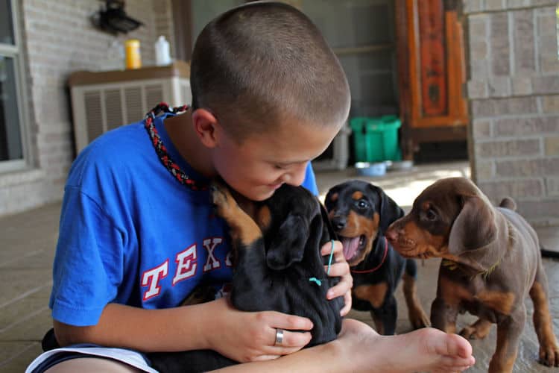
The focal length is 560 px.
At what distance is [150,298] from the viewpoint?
1305 millimetres

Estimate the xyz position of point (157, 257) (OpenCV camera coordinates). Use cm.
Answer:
(-28, 16, 129)

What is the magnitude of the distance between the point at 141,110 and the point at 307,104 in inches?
200

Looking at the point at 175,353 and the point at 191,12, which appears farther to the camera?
the point at 191,12

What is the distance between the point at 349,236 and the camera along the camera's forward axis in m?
1.93

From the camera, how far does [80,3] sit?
6184mm

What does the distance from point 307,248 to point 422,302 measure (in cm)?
109

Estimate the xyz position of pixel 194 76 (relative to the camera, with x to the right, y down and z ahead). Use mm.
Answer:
(-182, -235, 1196)

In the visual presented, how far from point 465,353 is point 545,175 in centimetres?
253

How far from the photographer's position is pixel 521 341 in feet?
5.92

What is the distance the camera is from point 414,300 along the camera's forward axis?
2037 mm

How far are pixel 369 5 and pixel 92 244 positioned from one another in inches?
296

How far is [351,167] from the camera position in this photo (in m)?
7.66

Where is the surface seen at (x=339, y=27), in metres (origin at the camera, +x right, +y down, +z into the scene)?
(0.87, -2.30, 8.12)

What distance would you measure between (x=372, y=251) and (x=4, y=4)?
15.2 feet

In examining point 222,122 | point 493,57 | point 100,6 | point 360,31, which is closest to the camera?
point 222,122

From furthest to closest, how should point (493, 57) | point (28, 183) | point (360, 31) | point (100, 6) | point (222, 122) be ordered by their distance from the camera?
point (360, 31), point (100, 6), point (28, 183), point (493, 57), point (222, 122)

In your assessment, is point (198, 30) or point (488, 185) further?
point (198, 30)

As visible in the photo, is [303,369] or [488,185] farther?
[488,185]

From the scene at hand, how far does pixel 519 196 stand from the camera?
11.2 ft

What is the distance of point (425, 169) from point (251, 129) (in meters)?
5.70

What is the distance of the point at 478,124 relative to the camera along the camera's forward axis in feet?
11.2

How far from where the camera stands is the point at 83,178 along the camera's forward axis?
121 cm
